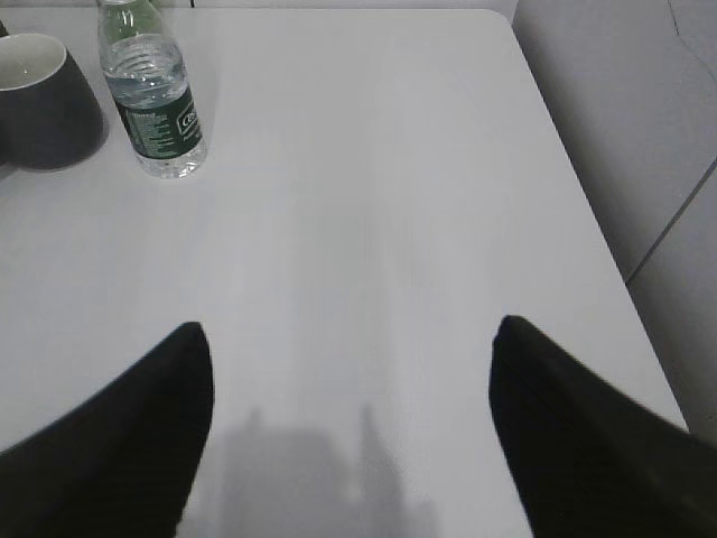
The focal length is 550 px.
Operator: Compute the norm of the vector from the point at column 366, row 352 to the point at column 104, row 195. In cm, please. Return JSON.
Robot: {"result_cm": 25.6}
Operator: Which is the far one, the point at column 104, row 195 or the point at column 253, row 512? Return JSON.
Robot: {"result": "point at column 104, row 195"}
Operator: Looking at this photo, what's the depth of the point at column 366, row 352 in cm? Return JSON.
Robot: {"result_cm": 36.9}
